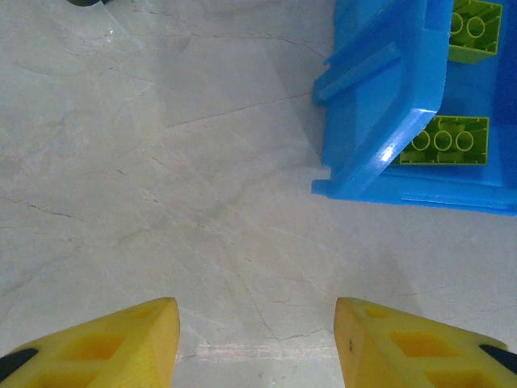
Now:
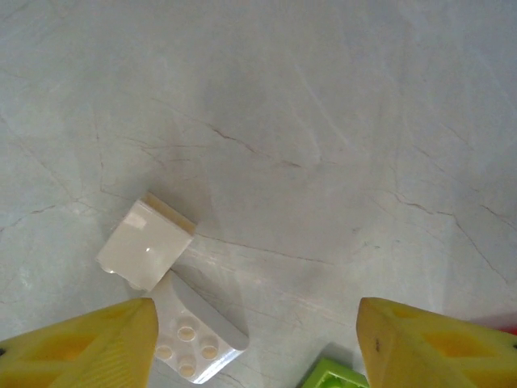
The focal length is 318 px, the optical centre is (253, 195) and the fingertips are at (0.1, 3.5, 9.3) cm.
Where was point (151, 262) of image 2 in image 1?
out of view
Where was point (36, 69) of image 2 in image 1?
out of view
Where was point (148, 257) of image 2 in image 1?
out of view
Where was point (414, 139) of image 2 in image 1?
[265, 296]
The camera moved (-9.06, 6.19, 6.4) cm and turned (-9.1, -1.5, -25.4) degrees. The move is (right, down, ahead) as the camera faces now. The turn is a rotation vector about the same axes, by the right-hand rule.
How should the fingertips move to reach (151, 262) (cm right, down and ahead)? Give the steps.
Same point in image 1: out of view, so can't triangulate
Depth by eye ≈ 15.2 cm
Right of the camera = (x − centre x) × depth / focal length = (151 − 253) × 15.2 / 318 = -4.9 cm
Down from the camera = (y − centre y) × depth / focal length = (262 − 195) × 15.2 / 318 = 3.2 cm
From the fingertips = (right, down, depth) − fingertips = (-4.9, 3.2, 15.2) − (0.1, 3.5, 9.3) = (-5.0, -0.3, 5.9) cm
Between the fingers? no
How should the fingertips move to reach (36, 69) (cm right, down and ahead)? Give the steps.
Same point in image 1: out of view, so can't triangulate
Depth by eye ≈ 14.0 cm
Right of the camera ≈ -9.7 cm
Down from the camera ≈ -5.6 cm
From the fingertips = (right, down, depth) − fingertips = (-9.7, -5.6, 14.0) − (0.1, 3.5, 9.3) = (-9.8, -9.1, 4.7) cm
Between the fingers? no
